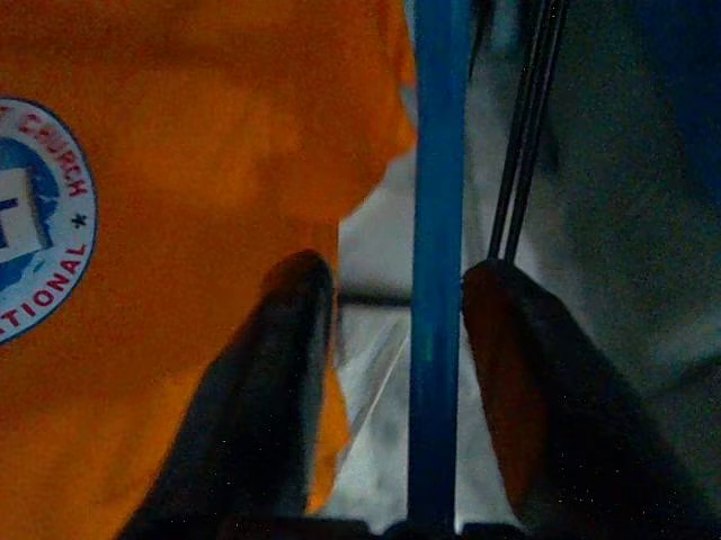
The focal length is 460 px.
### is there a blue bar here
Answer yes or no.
Yes.

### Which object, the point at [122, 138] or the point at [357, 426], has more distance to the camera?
The point at [357, 426].

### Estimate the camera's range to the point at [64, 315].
Around 16.2 cm.

